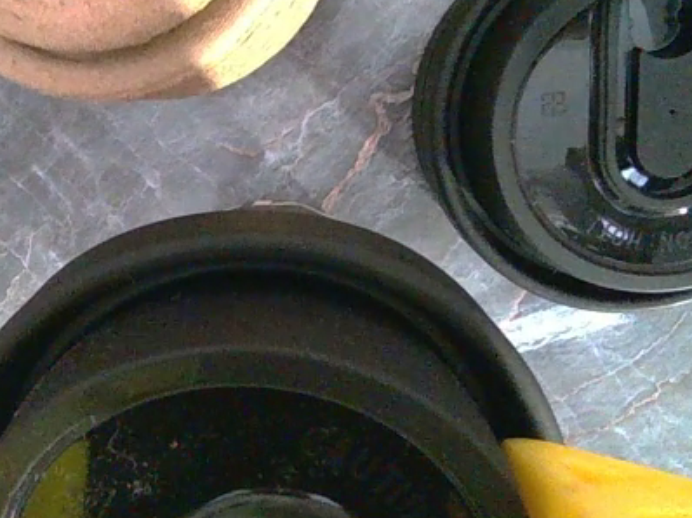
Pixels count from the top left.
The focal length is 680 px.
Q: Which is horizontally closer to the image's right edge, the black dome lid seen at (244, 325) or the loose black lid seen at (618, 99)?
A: The loose black lid
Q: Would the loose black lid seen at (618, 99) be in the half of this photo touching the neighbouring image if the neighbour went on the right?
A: Yes
